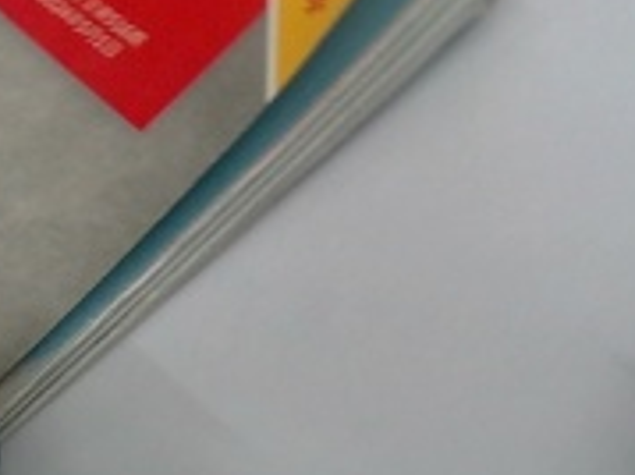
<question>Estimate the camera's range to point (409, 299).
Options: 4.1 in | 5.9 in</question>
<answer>4.1 in</answer>
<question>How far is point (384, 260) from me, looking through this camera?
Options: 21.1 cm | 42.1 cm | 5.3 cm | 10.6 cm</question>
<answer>10.6 cm</answer>
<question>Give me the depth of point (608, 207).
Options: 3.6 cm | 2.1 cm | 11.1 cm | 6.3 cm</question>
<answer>11.1 cm</answer>
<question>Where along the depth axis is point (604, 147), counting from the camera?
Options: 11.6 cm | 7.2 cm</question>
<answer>11.6 cm</answer>
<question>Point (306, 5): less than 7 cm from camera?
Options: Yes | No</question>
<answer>No</answer>
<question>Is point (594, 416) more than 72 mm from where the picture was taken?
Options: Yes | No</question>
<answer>Yes</answer>
